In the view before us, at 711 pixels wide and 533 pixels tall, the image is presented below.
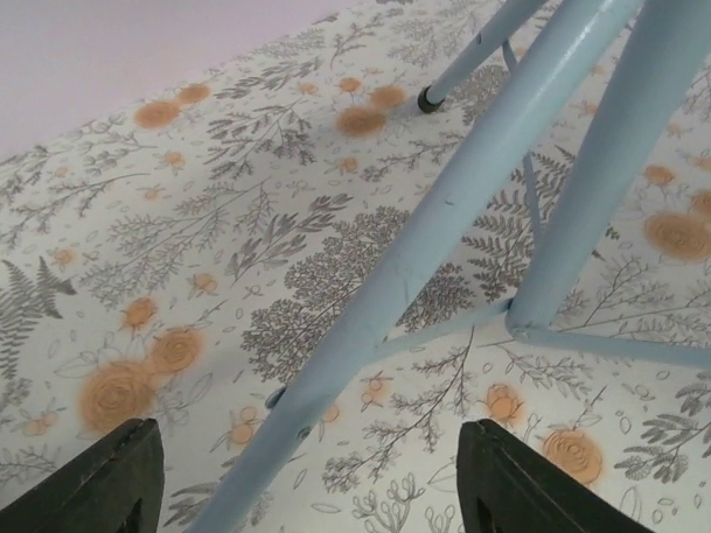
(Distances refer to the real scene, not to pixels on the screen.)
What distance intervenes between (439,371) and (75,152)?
1.125ft

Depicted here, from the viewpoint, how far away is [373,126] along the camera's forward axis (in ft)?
1.371

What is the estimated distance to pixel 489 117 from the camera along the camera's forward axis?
11.3 centimetres

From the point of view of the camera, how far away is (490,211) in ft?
1.180

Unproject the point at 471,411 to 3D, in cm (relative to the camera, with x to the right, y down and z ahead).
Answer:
(6.0, 7.6, 27.4)

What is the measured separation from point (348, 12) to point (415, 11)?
6.9 cm

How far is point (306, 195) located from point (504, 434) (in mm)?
302

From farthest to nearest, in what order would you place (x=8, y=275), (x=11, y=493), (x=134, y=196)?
(x=134, y=196)
(x=8, y=275)
(x=11, y=493)

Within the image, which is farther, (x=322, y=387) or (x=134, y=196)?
(x=134, y=196)

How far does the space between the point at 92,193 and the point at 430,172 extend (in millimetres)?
260

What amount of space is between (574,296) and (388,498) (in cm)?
16.5

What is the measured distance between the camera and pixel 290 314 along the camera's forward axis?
30.9cm

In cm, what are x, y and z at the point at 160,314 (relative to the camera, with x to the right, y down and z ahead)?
(-12.3, 3.0, 30.8)

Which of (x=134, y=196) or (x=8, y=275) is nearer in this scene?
(x=8, y=275)

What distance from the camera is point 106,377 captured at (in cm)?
28.1

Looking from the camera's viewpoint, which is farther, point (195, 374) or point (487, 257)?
point (487, 257)

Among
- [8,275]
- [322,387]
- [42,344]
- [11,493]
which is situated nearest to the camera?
[322,387]

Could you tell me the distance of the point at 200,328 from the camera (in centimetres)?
30.2

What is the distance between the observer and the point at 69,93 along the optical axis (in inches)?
15.82

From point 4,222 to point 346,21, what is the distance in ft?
1.235

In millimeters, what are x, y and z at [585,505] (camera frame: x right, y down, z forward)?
(27, 29, 64)

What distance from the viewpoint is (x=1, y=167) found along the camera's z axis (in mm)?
392

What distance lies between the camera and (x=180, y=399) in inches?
10.80
